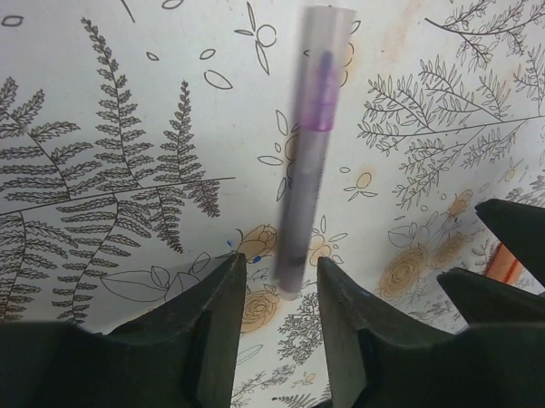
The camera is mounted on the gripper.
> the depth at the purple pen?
0.119 meters
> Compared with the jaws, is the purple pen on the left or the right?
right
